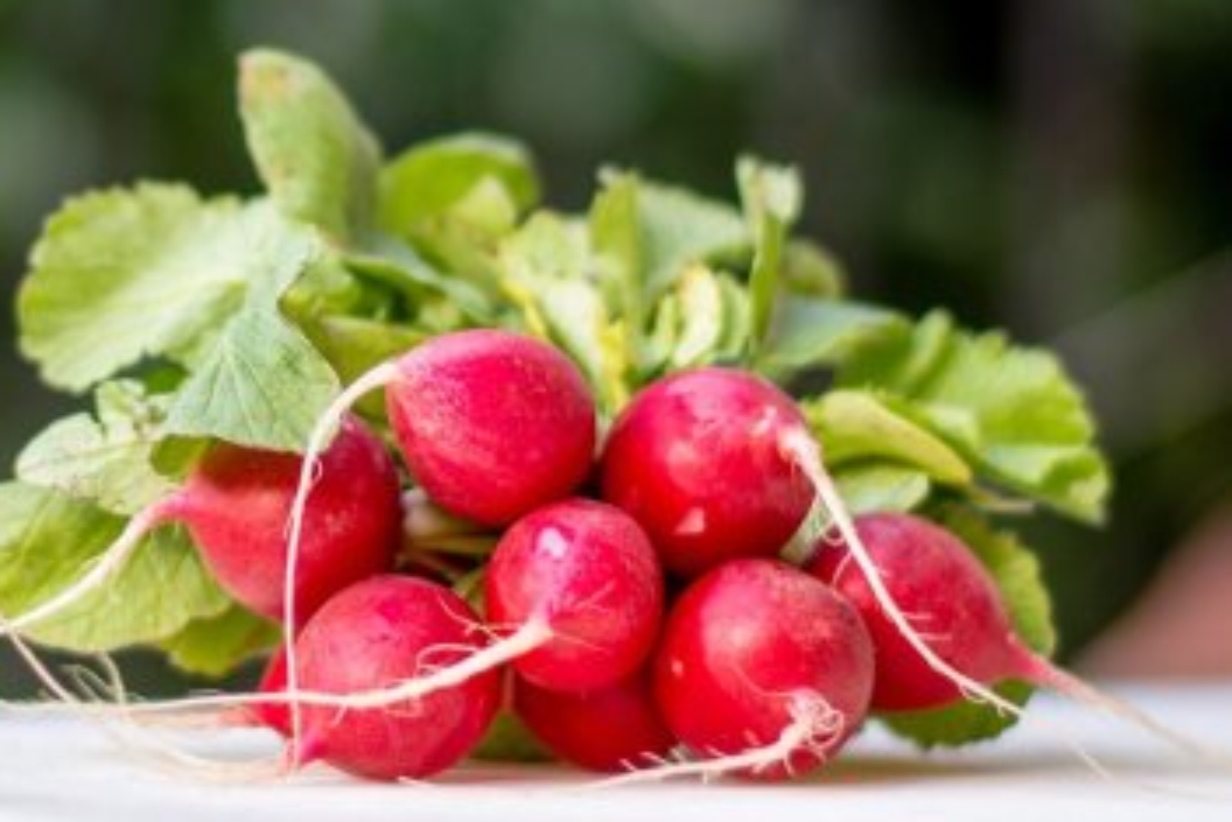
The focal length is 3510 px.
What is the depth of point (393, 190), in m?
0.578
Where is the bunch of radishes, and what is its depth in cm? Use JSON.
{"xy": [509, 470], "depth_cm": 46.4}
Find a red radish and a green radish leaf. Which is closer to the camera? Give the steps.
Red radish: pixel (736, 484), depth ≈ 46.7 cm
Green radish leaf: pixel (148, 278), depth ≈ 52.6 cm
Comparison: 46.7 < 52.6
Closer: red radish
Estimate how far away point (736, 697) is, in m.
0.455
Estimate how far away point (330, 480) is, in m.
0.466
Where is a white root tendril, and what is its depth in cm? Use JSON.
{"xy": [376, 697], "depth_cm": 44.5}
